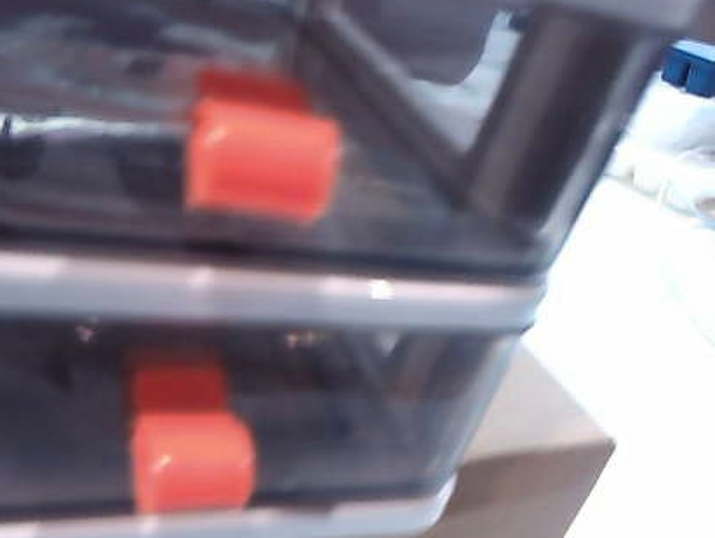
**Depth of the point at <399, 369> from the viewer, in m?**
0.145 meters

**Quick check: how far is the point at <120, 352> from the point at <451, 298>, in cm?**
5.4 centimeters

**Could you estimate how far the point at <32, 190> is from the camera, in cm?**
10.5 centimeters

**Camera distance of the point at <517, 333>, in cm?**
14.4 centimeters

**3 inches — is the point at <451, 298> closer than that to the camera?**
no

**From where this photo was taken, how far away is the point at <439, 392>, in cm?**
14.9 centimeters

